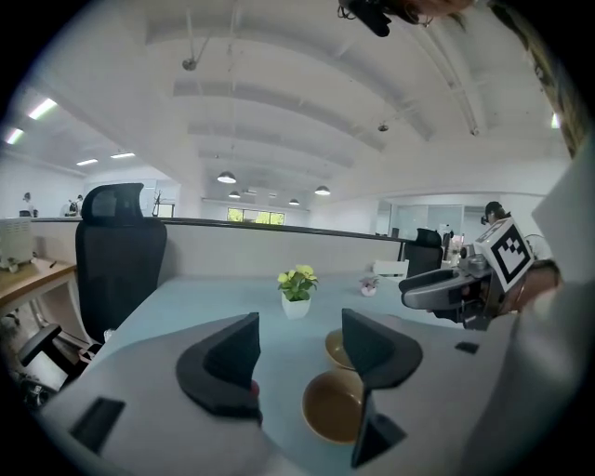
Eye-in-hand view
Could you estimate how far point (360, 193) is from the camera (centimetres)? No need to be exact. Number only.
422
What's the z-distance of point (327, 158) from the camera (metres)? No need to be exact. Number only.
4.02
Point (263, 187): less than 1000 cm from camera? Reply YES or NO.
YES.
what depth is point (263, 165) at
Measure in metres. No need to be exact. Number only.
4.44
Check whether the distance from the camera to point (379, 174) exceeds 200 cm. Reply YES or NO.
YES.
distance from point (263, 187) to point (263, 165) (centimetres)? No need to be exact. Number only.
118
